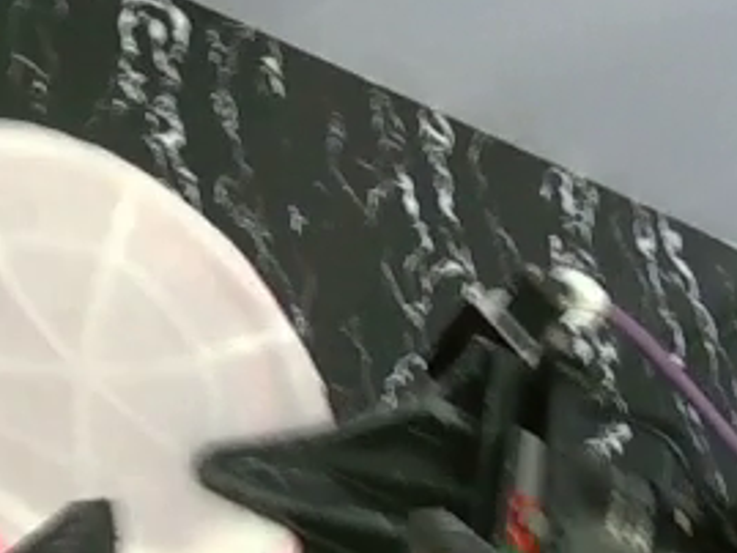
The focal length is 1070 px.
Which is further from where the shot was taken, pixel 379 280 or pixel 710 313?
pixel 710 313

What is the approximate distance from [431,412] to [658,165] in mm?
557

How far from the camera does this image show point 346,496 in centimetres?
30.2

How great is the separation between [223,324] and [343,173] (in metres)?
0.313

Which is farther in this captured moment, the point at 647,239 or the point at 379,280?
the point at 647,239

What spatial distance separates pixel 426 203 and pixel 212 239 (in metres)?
0.342

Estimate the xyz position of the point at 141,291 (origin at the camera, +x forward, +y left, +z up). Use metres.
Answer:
(0.325, 0.070, -0.005)

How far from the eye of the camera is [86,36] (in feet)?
1.821

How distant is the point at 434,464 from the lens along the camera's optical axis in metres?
0.326

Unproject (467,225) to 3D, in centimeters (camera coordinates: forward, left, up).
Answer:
(69.9, -6.2, 3.1)

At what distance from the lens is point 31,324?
292mm

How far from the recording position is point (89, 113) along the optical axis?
529mm

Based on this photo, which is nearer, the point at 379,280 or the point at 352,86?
the point at 379,280

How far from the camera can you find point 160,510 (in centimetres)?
27.9

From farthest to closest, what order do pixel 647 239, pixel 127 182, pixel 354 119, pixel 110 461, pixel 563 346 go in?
pixel 647 239 > pixel 354 119 > pixel 563 346 > pixel 127 182 > pixel 110 461

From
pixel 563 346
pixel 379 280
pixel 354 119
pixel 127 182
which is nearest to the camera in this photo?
pixel 127 182

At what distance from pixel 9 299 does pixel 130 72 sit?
295 mm

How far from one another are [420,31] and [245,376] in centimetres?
40.1

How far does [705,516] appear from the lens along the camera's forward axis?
331mm

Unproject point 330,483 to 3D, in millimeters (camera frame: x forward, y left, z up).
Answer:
(303, 11, -60)

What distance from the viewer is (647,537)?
1.031 ft

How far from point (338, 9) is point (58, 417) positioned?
42.8cm

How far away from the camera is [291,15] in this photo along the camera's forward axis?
653 mm
